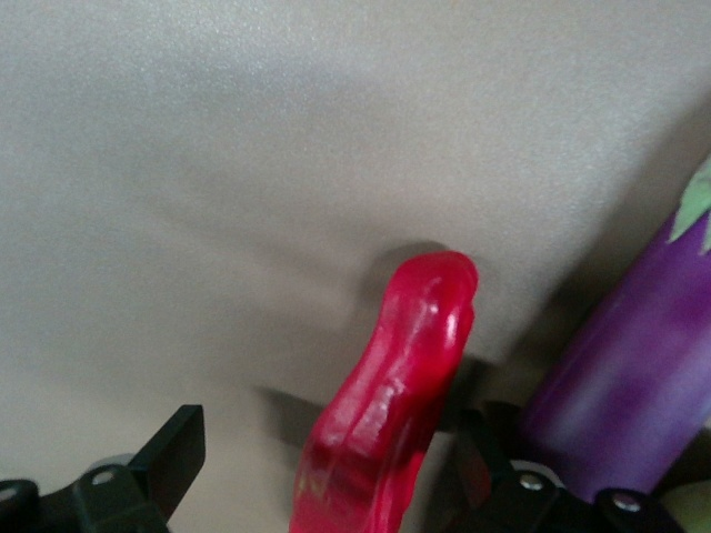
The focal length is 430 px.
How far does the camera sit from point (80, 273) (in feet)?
0.538

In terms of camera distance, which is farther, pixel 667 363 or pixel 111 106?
pixel 111 106

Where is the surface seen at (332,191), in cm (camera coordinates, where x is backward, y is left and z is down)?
(-14.0, 0.9, -2.6)

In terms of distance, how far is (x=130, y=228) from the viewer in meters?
0.155

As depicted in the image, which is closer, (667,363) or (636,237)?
(667,363)

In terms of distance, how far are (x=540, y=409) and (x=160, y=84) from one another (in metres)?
0.157

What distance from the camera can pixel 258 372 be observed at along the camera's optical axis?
0.536 feet

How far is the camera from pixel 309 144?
0.137 meters

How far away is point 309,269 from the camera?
14.8 cm

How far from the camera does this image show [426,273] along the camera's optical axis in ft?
0.386

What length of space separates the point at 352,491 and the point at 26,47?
178mm

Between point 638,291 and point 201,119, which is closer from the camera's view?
point 638,291

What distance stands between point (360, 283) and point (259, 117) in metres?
0.063

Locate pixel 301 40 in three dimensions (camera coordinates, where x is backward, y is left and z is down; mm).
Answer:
(-128, 17, -69)

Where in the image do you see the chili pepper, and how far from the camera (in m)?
(389, 412), 0.121 m

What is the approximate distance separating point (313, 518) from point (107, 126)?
0.483ft

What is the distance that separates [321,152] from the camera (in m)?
0.137

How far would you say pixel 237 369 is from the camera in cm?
16.4
